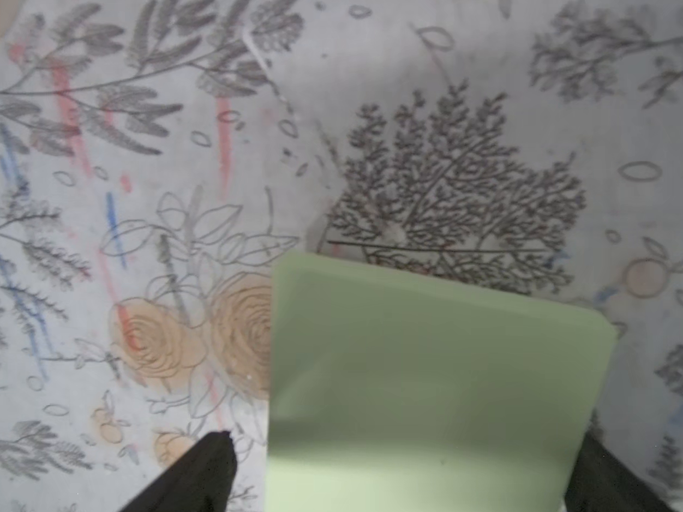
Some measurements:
How far is the green sticky note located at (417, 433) from my fingertips (mm)? Number only.
11
